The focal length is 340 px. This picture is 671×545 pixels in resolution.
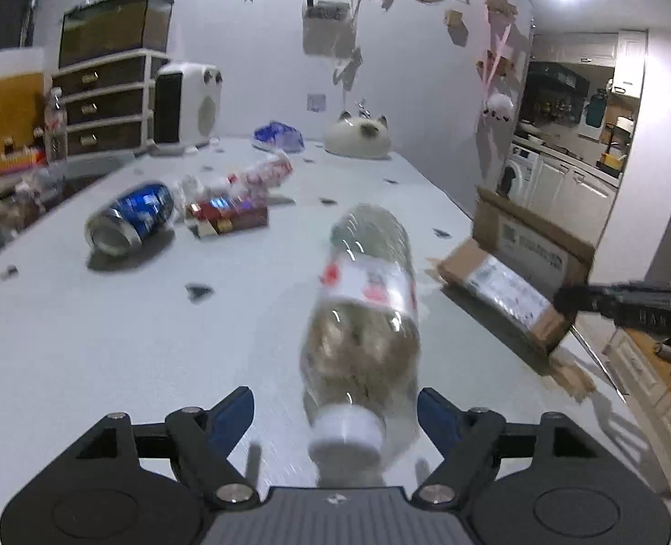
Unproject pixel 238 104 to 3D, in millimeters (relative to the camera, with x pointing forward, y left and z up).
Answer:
(938, 294, 525)

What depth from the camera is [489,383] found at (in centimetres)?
21.6

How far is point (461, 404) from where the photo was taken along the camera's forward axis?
0.197m

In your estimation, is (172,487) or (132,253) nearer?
(172,487)

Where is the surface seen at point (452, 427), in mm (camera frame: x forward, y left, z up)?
(95, -37, -47)

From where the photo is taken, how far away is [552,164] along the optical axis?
207.7 centimetres

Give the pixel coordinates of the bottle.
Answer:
[364, 309]

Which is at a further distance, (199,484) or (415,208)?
(415,208)

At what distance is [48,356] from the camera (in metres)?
0.177

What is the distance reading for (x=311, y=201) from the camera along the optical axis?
1.639 ft

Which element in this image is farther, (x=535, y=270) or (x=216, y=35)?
(x=216, y=35)

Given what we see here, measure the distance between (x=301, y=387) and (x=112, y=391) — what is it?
0.120 metres

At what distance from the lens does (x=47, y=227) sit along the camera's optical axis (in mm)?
359

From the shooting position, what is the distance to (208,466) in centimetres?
6.4

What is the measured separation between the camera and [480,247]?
29.6 centimetres

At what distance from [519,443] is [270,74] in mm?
1077

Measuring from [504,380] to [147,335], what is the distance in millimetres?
261

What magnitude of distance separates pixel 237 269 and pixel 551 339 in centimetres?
27.3
